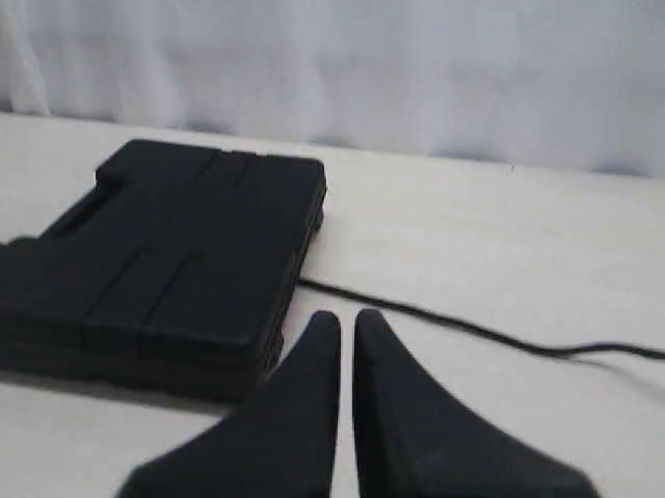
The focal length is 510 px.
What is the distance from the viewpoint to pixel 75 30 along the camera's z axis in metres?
0.702

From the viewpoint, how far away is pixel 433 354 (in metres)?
0.395

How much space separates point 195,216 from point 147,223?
0.127 feet

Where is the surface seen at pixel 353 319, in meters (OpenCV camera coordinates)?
(0.019, 0.075, 0.424)

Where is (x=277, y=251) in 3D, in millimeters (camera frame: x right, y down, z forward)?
(-41, 18, 394)

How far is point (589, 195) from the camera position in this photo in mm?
655

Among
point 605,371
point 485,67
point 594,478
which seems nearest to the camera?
point 594,478

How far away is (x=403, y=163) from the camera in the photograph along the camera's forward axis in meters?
0.706

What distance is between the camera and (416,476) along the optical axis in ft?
0.176

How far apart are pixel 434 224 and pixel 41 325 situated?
0.387 m

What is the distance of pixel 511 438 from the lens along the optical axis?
2.54 inches

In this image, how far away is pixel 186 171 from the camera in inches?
19.59

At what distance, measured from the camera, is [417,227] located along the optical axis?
0.557 meters

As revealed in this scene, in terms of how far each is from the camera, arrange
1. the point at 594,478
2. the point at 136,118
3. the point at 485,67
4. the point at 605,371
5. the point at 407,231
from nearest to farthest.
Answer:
the point at 594,478, the point at 605,371, the point at 407,231, the point at 485,67, the point at 136,118

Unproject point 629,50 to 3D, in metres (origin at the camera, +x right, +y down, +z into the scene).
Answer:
(0.350, -0.210, 0.608)

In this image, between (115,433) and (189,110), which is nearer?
(115,433)

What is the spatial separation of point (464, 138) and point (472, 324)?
352mm

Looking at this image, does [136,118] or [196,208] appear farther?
[136,118]

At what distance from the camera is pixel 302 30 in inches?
25.91

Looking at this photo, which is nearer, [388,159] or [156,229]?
[156,229]

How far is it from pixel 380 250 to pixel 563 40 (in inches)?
13.79

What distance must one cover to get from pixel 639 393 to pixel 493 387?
10.9 centimetres

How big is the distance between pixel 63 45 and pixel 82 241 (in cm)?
45.8
